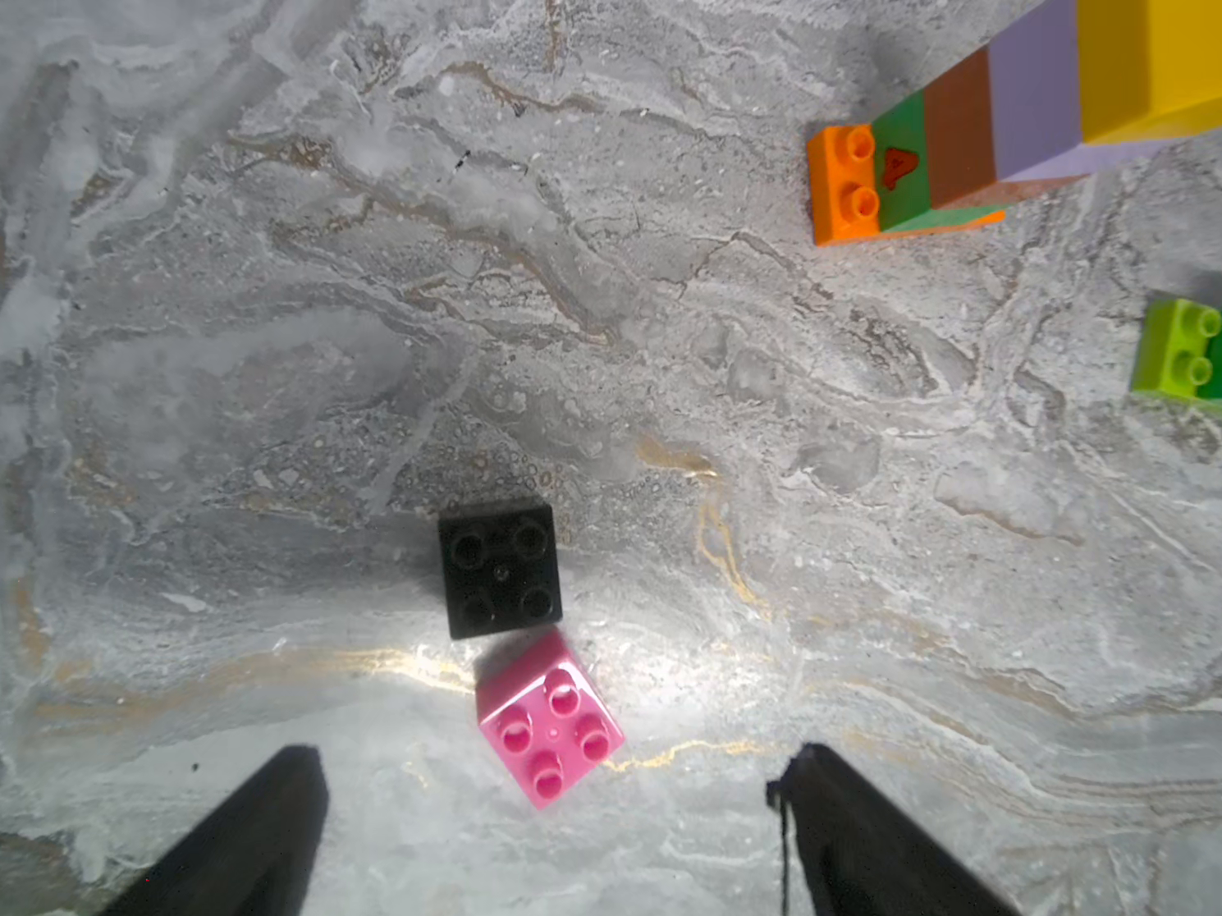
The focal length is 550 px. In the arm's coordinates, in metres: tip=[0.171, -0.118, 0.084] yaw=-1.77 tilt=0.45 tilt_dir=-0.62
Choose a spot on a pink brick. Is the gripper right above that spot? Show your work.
Pink brick: pixel (550, 721)
Where the gripper would land: (515, 644)
Error right in the picture: about 0.010 m
Error up in the picture: about -0.023 m
Picture right, in the arm's axes = (cos(yaw), sin(yaw)) = (cos(-1.77), sin(-1.77)) = (-0.198, -0.980)
Picture up, in the arm's axes = (-sin(yaw), cos(yaw)) = (0.980, -0.198)
Move = error right * picture right + error up * picture up = 0.010 * (-0.198, -0.980) + (-0.023) * (0.980, -0.198) = (-0.025, -0.005) m
Target = tip + move = (0.171, -0.118) + (-0.025, -0.005) = (0.146, -0.123) m
Distance to move = sqrt((-0.025)^2 + (-0.005)^2) = 0.025 m
Lined up (within 0.02 m)? 0.025 >= 0.02, so no
